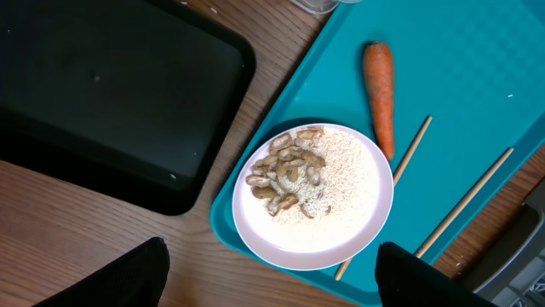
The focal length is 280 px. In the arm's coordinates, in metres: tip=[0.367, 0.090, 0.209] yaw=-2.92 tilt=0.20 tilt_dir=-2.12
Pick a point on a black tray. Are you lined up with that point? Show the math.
Black tray: pixel (111, 95)
Where the gripper would land: (245, 124)
Offset right in the picture ≈ -0.130 m
Offset up in the picture ≈ 0.032 m
Picture right, in the arm's axes = (cos(yaw), sin(yaw)) = (cos(-2.92), sin(-2.92)) = (-0.976, -0.220)
Picture up, in the arm's axes = (-sin(yaw), cos(yaw)) = (0.220, -0.976)
Move = offset right * picture right + offset up * picture up = -0.130 * (-0.976, -0.220) + 0.032 * (0.220, -0.976) = (0.134, -0.003) m
Goal = tip + move = (0.367, 0.090) + (0.134, -0.003) = (0.501, 0.087) m
Distance to move = sqrt(0.134^2 + (-0.003)^2) = 0.134 m
Lined up (within 0.02 m)? 0.134 >= 0.02, so no
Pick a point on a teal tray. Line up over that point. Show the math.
Teal tray: pixel (477, 68)
Where the gripper would land: (245, 124)
Offset right in the picture ≈ 0.257 m
Offset up in the picture ≈ 0.060 m
Picture right, in the arm's axes = (cos(yaw), sin(yaw)) = (cos(-2.92), sin(-2.92)) = (-0.976, -0.220)
Picture up, in the arm's axes = (-sin(yaw), cos(yaw)) = (0.220, -0.976)
Move = offset right * picture right + offset up * picture up = 0.257 * (-0.976, -0.220) + 0.060 * (0.220, -0.976) = (-0.238, -0.115) m
Goal = tip + move = (0.367, 0.090) + (-0.238, -0.115) = (0.129, -0.025) m
Distance to move = sqrt((-0.238)^2 + (-0.115)^2) = 0.264 m
Lined up already (within 0.02 m)? 0.264 >= 0.02, so no
